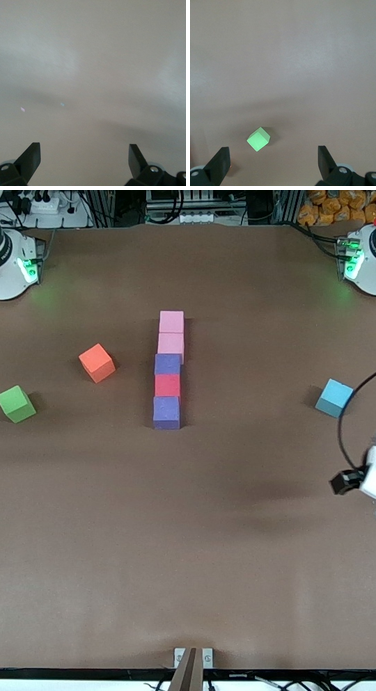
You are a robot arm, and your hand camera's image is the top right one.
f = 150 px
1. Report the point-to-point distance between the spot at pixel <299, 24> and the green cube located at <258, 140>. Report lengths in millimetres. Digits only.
469
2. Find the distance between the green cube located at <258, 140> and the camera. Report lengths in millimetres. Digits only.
568
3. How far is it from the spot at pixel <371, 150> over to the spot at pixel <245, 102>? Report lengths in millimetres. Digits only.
558
